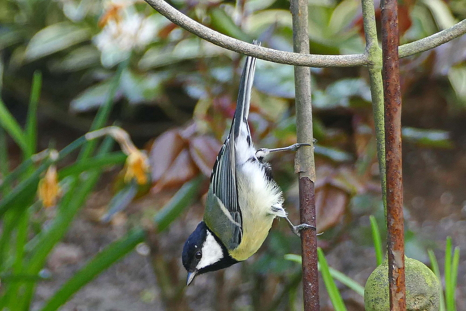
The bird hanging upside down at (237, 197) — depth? About 16.0 inches
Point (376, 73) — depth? About 10.0 inches
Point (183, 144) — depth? About 16.3 inches
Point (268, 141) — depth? About 16.4 inches
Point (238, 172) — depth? About 16.1 inches
